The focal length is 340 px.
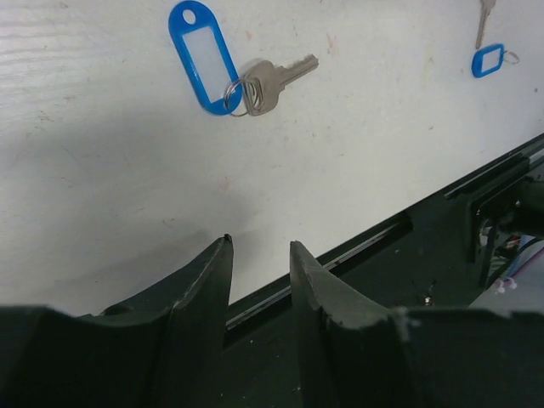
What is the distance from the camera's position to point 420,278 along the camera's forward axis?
0.973ft

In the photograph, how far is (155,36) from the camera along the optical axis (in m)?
0.135

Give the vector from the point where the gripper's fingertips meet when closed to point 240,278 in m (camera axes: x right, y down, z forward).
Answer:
(-0.012, 0.022, 0.035)

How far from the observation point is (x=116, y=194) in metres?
0.139

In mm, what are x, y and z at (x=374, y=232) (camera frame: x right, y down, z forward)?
(78, 19, 251)

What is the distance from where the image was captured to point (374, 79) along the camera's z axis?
0.698 feet

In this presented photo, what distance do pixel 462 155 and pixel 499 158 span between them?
7.9 cm

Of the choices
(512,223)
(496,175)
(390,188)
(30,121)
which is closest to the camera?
(30,121)

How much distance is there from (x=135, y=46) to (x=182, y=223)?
78 mm

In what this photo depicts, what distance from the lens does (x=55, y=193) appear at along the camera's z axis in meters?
0.126

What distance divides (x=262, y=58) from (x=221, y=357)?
0.161 meters

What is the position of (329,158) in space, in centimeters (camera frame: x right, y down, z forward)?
(3.6, -3.0, 20.4)

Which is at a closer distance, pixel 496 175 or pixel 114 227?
pixel 114 227

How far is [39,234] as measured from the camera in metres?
0.126

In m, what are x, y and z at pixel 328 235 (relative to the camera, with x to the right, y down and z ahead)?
(0.038, 0.018, 0.218)

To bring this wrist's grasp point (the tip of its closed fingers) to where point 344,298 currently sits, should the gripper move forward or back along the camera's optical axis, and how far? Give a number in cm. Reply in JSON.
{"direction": "back", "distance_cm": 6.7}

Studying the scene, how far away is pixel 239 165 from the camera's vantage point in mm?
170

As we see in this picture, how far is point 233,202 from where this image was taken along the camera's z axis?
0.565 ft

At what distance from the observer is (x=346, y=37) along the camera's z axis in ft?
0.630

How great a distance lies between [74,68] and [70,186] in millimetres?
44

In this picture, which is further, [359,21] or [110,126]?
[359,21]

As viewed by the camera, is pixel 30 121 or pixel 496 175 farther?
pixel 496 175

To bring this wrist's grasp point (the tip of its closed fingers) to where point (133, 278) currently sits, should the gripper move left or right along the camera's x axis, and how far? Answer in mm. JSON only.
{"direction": "left", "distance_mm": 57}

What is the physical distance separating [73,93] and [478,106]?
314 millimetres

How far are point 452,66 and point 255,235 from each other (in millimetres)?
210

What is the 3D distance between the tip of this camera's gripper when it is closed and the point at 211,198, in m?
0.036

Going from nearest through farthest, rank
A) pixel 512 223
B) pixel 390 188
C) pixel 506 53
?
pixel 390 188 → pixel 506 53 → pixel 512 223
